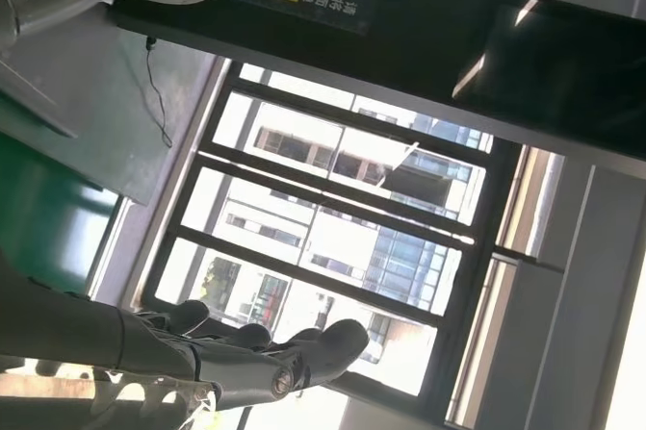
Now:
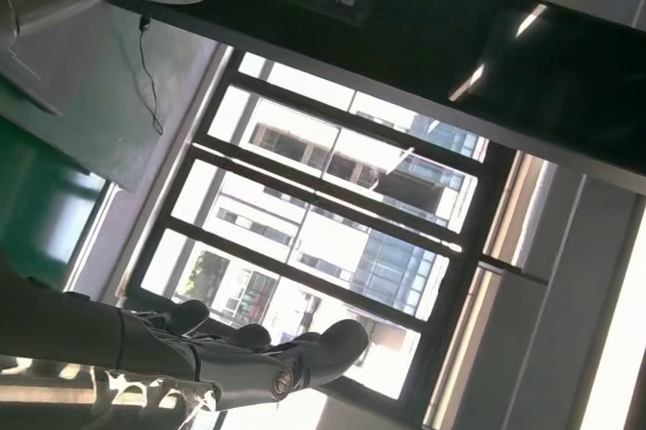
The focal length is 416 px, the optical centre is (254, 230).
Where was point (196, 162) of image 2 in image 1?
[203, 170]
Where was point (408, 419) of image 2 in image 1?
[430, 415]
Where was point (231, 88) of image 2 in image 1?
[233, 94]
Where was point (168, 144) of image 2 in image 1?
[175, 155]
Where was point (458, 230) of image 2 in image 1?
[469, 222]
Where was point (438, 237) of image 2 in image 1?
[449, 230]
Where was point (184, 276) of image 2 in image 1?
[196, 283]
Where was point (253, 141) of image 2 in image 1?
[257, 145]
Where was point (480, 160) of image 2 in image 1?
[487, 150]
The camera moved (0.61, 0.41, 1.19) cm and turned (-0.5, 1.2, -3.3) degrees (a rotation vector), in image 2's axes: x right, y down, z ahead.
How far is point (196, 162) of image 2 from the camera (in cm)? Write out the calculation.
Same point in image 1: (203, 170)
Lens distortion: small
With the camera's turn undone = (203, 170) rotated by (0.5, -1.2, 3.3) degrees = (198, 163)
Parallax in x = 198 − 196 = 2 px, too small to triangulate
Depth ≈ 293.8 cm
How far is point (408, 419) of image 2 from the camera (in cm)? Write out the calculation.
Same point in image 1: (430, 415)
Lens distortion: small
With the camera's turn undone = (430, 415) rotated by (0.5, -1.2, 3.3) degrees = (408, 419)
Parallax in x = 408 − 408 = 0 px, too small to triangulate
Depth ≈ 235.2 cm
